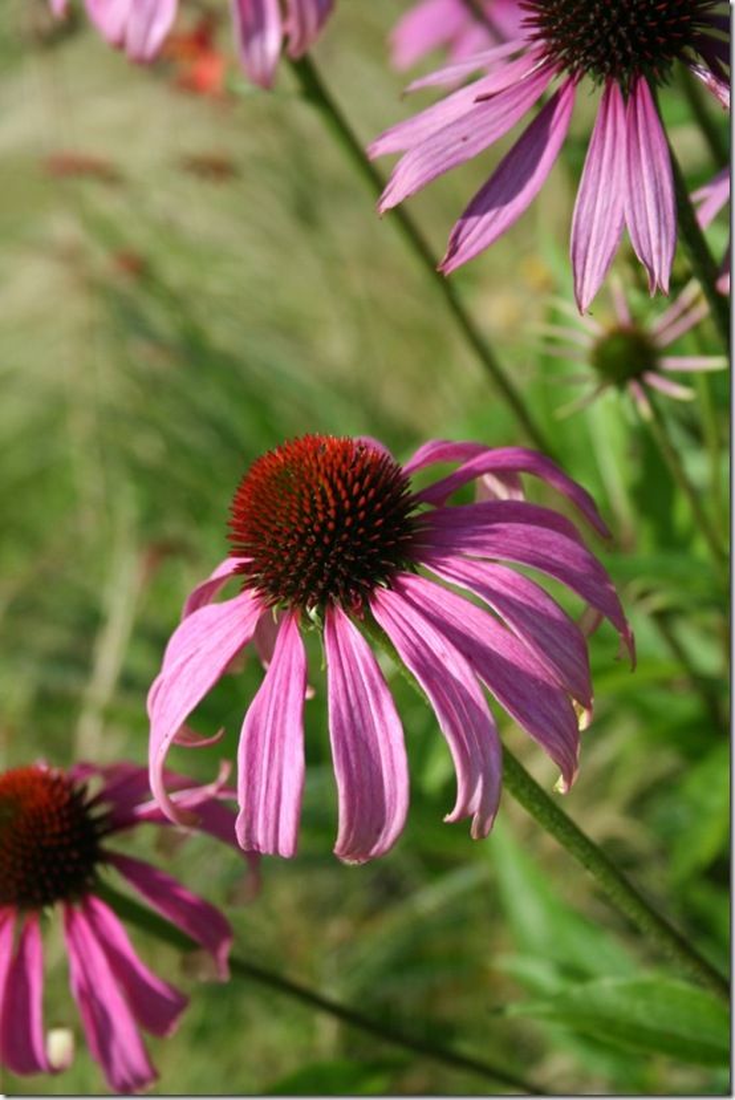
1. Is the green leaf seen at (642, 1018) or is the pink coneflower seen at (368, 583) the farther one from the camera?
The green leaf
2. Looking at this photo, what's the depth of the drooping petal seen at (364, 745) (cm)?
About 32.8 cm
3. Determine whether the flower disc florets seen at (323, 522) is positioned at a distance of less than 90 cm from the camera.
Yep
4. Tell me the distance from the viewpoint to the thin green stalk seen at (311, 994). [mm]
About 408 mm
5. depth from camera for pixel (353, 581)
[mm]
About 356 mm
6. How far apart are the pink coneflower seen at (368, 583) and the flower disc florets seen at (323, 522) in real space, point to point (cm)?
About 1.7 cm
